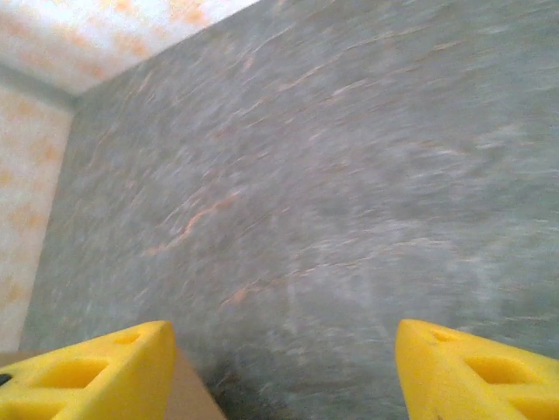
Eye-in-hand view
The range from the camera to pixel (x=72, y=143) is 68 cm.
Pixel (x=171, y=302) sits 39 cm from the camera.
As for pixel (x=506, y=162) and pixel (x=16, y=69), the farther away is pixel (x=16, y=69).
